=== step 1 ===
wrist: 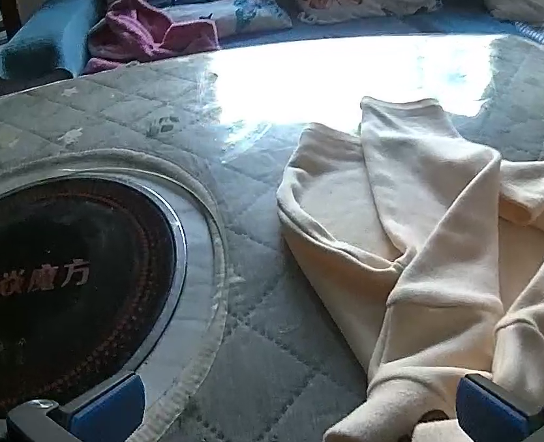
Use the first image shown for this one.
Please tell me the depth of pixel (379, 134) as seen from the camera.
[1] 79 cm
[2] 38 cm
[2]
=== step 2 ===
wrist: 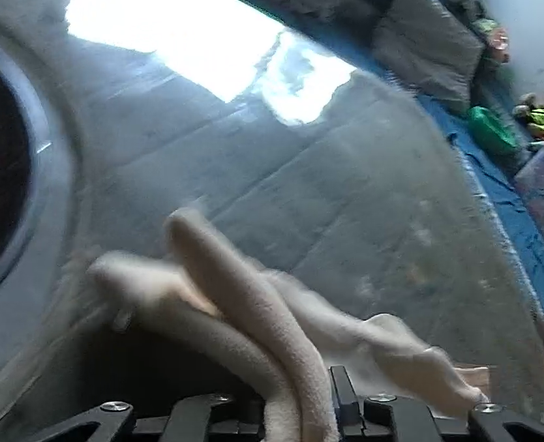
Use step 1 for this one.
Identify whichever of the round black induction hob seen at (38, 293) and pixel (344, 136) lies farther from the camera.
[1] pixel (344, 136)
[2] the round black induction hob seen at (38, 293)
[1]
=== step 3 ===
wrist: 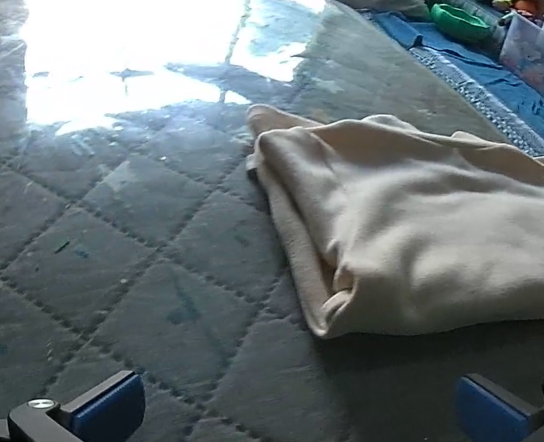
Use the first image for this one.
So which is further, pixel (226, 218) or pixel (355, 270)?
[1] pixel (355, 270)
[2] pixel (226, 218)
[2]
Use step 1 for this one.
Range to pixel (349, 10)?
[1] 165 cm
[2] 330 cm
[1]
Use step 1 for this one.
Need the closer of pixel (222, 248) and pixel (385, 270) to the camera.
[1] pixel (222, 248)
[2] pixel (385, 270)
[2]
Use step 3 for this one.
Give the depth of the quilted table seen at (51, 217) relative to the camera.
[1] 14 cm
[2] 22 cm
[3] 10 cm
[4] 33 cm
[2]
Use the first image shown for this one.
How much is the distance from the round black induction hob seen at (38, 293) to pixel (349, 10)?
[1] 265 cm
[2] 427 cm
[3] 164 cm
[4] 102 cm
[3]
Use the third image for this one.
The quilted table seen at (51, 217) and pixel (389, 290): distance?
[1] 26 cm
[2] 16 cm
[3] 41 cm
[2]
